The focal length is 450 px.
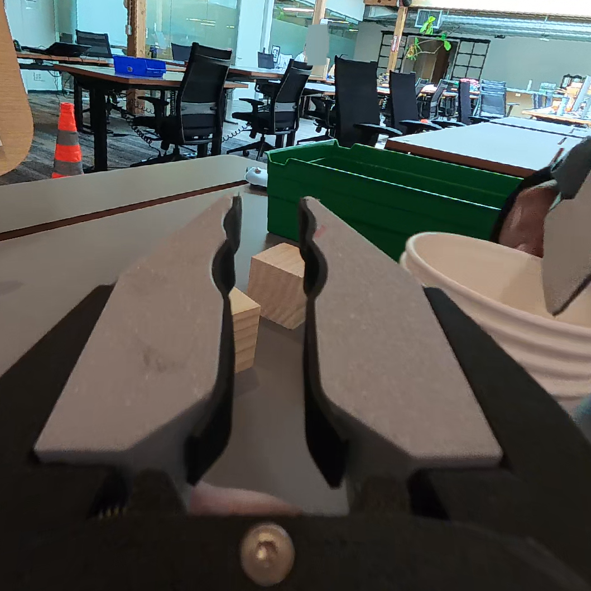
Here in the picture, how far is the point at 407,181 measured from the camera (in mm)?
653

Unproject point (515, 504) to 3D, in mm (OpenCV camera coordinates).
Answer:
(28, 26, 64)

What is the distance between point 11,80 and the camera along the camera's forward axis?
0.33 m

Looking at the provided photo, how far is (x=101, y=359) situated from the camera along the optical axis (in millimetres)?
78

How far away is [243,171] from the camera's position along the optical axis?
0.84 metres

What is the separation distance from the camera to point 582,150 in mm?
252

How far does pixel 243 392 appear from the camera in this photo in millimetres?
305

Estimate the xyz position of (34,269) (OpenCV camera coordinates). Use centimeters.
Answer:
(-24.3, -2.8, 40.1)

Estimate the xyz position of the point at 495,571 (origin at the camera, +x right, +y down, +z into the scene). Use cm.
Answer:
(2.1, 2.9, 5.4)

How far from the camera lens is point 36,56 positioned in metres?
3.37

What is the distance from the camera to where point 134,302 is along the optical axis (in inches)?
3.52

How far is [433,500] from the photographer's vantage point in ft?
0.21
